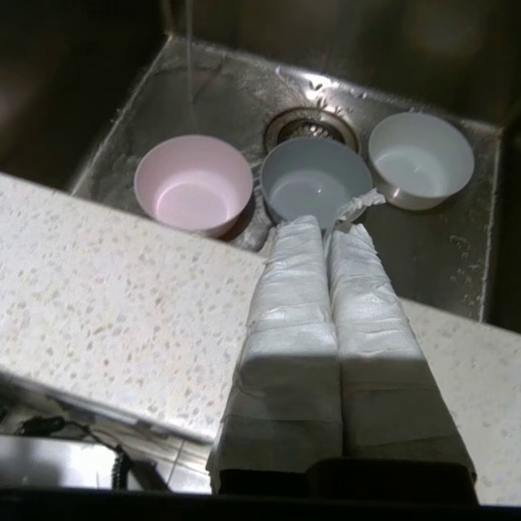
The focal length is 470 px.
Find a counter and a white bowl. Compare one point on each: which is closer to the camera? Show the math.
Counter: pixel (27, 275), depth ≈ 24.0 cm
White bowl: pixel (421, 160), depth ≈ 55.9 cm
Compare the depths: 24.0 < 55.9
Answer: counter
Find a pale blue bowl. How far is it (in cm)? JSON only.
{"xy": [315, 179], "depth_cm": 54.2}
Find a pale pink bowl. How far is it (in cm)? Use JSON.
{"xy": [192, 183], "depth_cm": 53.0}
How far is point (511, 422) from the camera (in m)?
0.221
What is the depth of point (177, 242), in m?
0.254
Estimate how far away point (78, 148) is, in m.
0.520
